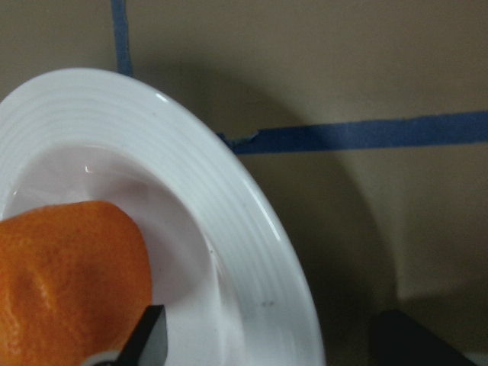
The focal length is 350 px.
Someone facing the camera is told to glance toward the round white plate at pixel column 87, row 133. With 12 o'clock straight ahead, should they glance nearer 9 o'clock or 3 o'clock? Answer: 3 o'clock
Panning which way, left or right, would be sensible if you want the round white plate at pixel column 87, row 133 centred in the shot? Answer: left
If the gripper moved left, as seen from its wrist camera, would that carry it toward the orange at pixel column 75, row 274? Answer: yes
